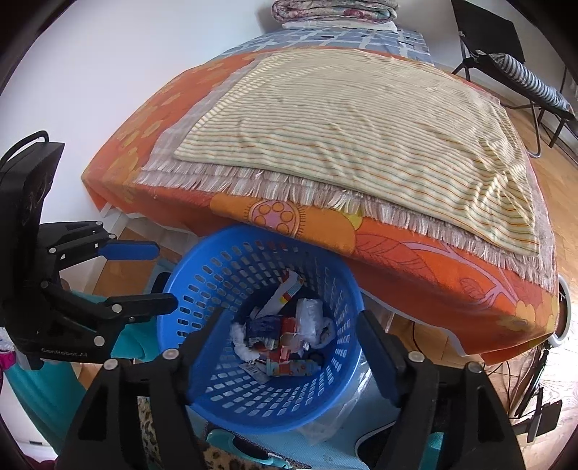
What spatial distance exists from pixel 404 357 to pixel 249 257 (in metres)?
0.29

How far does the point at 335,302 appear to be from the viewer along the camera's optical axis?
12.95 inches

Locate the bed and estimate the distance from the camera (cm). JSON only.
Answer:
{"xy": [415, 260], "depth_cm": 17.3}

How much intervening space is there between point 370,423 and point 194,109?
29.11 inches

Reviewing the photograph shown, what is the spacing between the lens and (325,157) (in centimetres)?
22.7

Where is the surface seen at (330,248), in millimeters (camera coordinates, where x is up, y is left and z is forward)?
(3, -36, 197)

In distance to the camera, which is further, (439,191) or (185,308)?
(185,308)

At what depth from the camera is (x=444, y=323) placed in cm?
26.0

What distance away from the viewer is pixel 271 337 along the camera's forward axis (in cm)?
37.2

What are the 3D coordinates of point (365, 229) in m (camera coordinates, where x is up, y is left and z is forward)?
(0.020, -0.068, 0.193)

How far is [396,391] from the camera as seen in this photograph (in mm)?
63

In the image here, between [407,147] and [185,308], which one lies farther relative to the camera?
[185,308]

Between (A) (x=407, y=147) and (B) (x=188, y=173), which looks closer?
(A) (x=407, y=147)

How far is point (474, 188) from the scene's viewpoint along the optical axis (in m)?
0.18

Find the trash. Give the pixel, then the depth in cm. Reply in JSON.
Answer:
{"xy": [285, 336], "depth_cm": 35.5}

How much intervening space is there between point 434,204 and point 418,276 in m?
0.08

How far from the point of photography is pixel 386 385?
0.07 meters

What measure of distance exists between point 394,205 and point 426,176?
5.7cm

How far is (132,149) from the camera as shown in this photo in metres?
0.39
